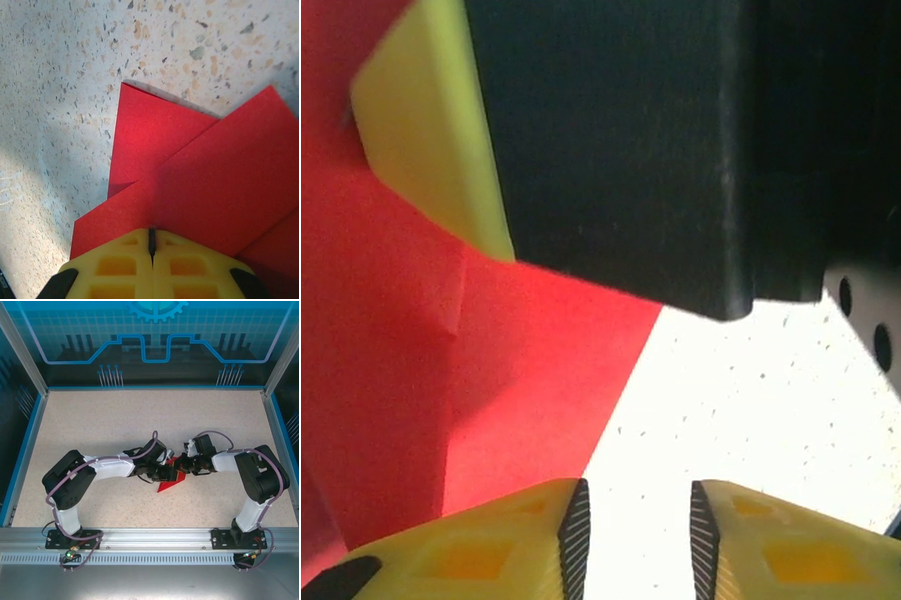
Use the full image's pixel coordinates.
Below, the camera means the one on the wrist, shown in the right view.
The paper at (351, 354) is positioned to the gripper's left.
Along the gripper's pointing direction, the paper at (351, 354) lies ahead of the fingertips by 15mm.
